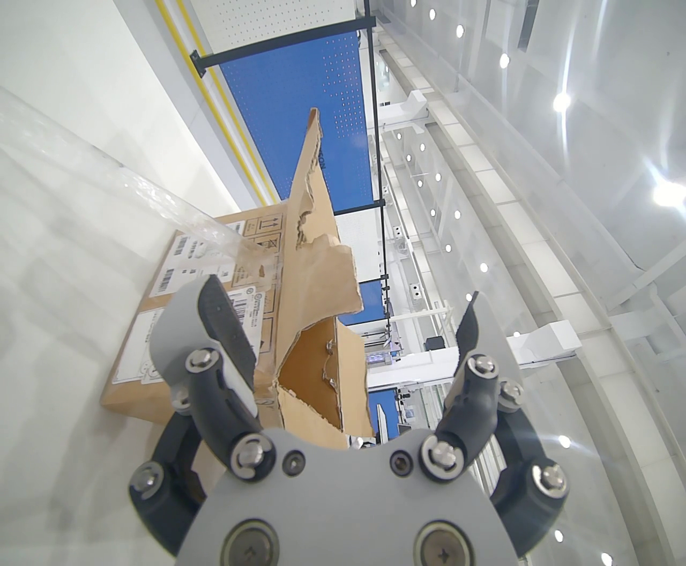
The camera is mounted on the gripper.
nearer to lens (the spot at (337, 221) / the spot at (612, 90)):
the spot at (337, 221)
the spot at (151, 44) depth:
1.16 m
depth of the spot at (94, 347):
0.21 m
proximity winner the spot at (339, 78) vs the spot at (587, 370):
the spot at (339, 78)
the spot at (265, 101) range from camera:
1.83 m
the spot at (337, 221) distance from the spot at (339, 78):
1.36 m
